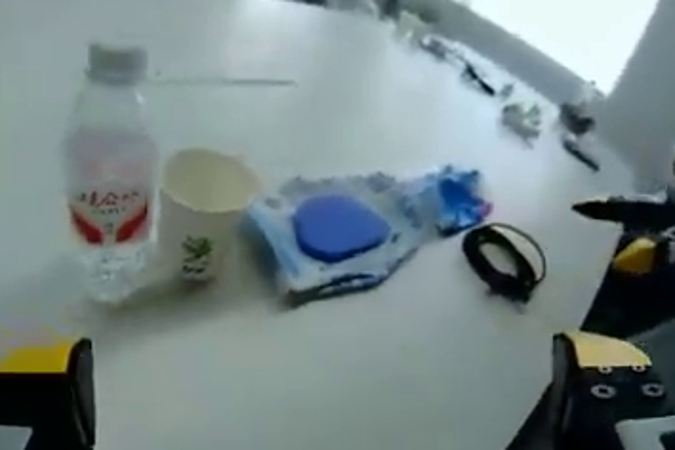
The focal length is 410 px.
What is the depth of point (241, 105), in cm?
54.0
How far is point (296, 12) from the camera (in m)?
1.135
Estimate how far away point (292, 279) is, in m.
0.301
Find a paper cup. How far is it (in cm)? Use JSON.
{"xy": [208, 187], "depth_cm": 29.3}
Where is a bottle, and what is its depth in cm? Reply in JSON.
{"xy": [107, 143], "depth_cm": 17.9}
